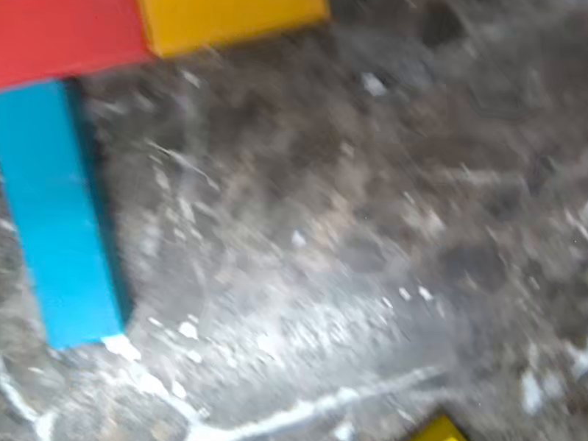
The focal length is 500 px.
In camera coordinates, point (275, 238) has a depth of 19.3 centimetres.
The distance from the camera to point (257, 251) is 19.5 centimetres.
Measured from the camera, point (221, 291) is 19.8 centimetres away.
Point (469, 34) and point (272, 187) are 8.9 centimetres apart.
